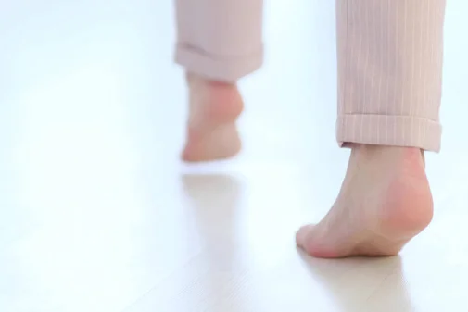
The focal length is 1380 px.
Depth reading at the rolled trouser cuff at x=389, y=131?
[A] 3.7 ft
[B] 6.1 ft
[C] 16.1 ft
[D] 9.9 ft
B

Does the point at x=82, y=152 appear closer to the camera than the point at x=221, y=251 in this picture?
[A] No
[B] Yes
A

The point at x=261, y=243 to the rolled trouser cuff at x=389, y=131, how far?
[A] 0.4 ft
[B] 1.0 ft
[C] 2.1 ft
B

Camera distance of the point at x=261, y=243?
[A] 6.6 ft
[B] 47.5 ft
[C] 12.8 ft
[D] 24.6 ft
A

